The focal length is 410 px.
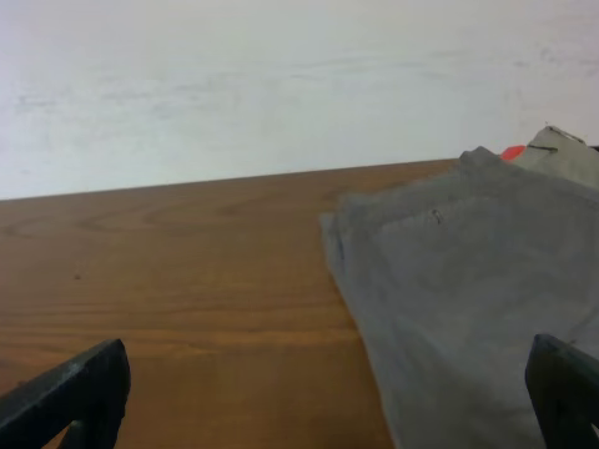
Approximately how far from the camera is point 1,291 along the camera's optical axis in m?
0.457

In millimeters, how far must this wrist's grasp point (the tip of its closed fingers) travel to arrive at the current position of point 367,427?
191

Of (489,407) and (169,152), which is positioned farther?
(169,152)

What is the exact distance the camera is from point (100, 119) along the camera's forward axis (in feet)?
1.923

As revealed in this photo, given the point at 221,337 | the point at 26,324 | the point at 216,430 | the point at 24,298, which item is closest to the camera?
the point at 216,430

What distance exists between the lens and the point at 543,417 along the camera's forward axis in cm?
8.5

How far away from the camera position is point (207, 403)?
0.955 ft

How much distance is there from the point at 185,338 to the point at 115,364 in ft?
0.882

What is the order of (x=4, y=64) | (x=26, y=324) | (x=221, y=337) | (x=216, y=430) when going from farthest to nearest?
1. (x=4, y=64)
2. (x=26, y=324)
3. (x=221, y=337)
4. (x=216, y=430)

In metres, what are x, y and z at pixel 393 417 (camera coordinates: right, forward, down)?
(0.061, 0.257, 0.124)

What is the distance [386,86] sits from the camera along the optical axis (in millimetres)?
533

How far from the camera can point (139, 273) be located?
17.53 inches

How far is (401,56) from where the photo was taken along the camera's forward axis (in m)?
0.515

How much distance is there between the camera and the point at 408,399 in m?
0.267

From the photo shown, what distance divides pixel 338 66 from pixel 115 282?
1.223 ft

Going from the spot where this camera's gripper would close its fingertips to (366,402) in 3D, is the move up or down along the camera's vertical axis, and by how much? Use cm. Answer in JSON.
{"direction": "down", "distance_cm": 8.6}

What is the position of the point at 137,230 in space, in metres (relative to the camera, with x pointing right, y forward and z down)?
(-0.206, 0.531, 0.007)

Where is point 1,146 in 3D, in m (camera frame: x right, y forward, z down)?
(-0.438, 0.621, -0.115)

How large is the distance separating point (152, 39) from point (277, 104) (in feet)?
0.579

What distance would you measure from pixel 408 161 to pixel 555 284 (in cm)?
31.4

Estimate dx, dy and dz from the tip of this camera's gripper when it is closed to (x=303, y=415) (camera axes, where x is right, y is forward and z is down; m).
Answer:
(-0.002, 0.176, 0.094)

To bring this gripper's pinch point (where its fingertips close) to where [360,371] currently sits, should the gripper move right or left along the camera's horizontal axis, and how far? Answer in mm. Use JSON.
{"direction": "right", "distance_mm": 39}

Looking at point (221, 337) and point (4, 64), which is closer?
point (221, 337)

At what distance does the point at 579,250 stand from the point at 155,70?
1.749 ft

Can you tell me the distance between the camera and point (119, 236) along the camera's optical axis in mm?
525

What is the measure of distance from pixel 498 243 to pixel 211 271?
286 mm

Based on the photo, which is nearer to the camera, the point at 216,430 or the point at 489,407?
the point at 489,407
